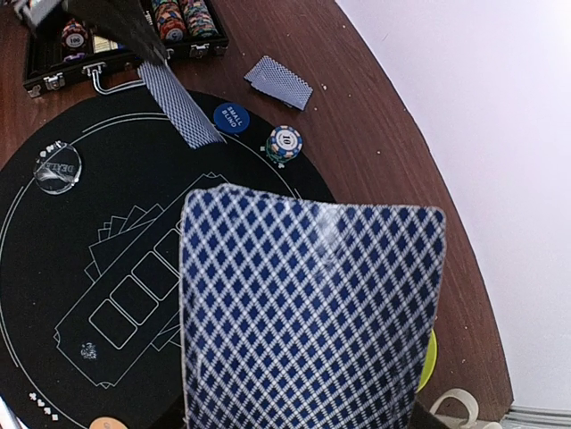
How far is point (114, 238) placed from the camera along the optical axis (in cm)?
28.7

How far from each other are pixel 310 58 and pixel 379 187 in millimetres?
252

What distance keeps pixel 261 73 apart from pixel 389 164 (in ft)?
0.81

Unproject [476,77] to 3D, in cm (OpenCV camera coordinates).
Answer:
(31.7, -22.8, 41.0)

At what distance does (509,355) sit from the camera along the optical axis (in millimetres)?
459

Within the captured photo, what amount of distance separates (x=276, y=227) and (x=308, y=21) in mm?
595

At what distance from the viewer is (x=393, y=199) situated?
45.2cm

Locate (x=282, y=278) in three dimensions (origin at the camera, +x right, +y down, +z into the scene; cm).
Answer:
(-0.1, 1.3, 6.1)

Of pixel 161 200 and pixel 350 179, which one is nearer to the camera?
pixel 161 200

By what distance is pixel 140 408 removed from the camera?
0.24 metres

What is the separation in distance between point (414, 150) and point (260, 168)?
299 millimetres

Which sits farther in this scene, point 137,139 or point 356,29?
point 356,29

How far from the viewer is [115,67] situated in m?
0.33

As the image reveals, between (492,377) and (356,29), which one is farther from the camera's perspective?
(356,29)

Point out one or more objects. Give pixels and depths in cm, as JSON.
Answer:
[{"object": "deck", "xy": [308, 313], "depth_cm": 6.1}]

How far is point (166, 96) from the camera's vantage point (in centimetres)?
20.8

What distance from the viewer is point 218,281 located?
0.06 metres

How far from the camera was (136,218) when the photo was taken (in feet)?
0.99
